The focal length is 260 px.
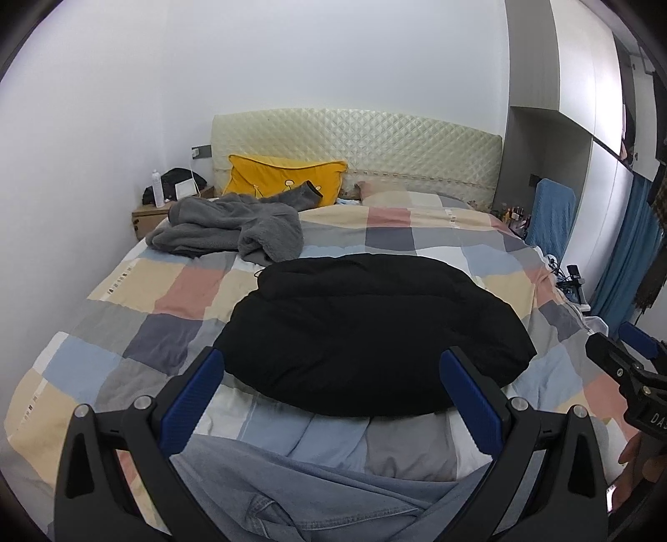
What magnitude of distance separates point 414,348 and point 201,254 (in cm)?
72.4

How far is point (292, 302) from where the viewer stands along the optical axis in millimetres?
412

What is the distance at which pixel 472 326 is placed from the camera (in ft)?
1.271

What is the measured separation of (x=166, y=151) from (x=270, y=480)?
1.910 meters

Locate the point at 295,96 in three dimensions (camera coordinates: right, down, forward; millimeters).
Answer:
(-200, -1002, 1185)

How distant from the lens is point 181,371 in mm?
414

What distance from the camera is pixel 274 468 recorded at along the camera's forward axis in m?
0.240

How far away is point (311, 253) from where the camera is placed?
0.813 m

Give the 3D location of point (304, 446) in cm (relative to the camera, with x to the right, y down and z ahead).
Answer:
(-4.0, 25.9, 32.1)

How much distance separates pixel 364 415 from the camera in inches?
13.66

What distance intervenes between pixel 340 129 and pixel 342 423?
132.5 cm

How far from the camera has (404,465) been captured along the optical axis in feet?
0.932

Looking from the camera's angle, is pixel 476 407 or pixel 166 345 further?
pixel 166 345

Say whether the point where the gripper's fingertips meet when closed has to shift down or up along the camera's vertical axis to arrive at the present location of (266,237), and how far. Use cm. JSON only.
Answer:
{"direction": "up", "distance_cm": 14.2}

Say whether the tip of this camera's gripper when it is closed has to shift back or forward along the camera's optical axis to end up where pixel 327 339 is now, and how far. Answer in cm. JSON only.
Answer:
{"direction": "forward", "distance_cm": 23.0}

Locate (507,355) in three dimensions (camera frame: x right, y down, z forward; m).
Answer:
(0.304, 0.139, 0.347)

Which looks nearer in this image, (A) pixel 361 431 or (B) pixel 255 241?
(A) pixel 361 431

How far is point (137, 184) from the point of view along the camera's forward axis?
1190 millimetres

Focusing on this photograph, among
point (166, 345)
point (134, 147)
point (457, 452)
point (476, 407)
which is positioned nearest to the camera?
point (476, 407)

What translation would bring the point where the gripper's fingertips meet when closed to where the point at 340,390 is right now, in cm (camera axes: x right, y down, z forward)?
(1.3, 12.4, 19.4)

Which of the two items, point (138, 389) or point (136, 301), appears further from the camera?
point (136, 301)

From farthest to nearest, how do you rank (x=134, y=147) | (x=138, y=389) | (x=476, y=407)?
(x=134, y=147) > (x=138, y=389) > (x=476, y=407)

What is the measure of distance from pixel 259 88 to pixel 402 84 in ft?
2.692

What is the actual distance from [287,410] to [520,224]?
5.751 feet

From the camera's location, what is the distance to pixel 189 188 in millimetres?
1307

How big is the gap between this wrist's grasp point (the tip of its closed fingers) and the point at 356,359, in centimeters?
22.8

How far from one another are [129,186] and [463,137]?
1.974m
